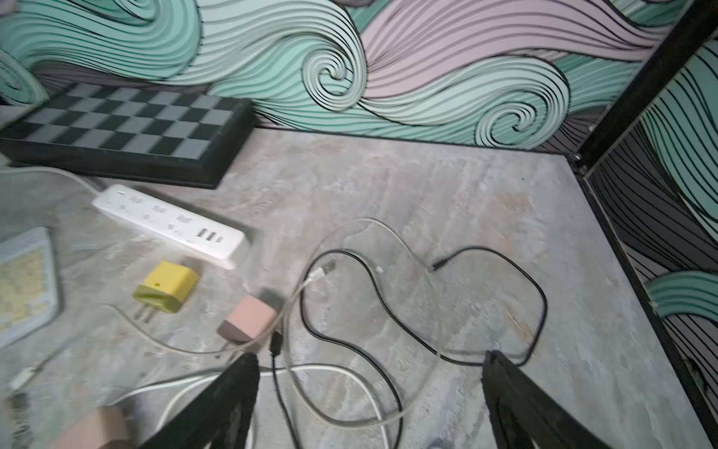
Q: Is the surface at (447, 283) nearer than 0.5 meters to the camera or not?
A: yes
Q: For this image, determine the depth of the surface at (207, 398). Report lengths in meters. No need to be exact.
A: 0.07
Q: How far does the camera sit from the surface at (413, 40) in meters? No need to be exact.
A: 0.40
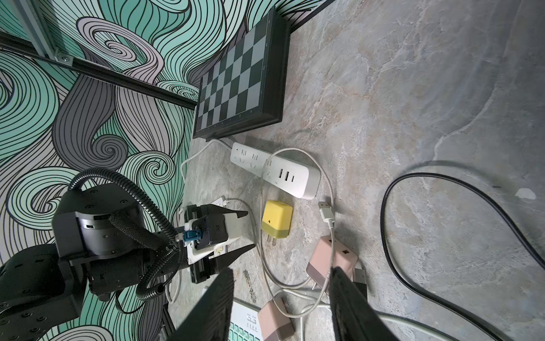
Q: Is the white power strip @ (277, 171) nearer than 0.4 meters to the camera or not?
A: yes
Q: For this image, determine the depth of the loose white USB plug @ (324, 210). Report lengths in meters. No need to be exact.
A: 0.23
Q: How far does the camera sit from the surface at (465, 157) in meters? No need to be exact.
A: 0.15
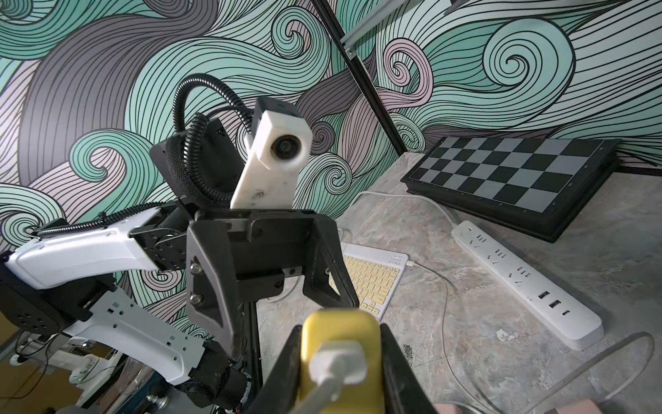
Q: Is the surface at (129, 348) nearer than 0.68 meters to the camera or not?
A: yes
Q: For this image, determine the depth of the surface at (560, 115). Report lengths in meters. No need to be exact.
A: 0.41
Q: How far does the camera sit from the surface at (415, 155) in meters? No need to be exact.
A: 0.78
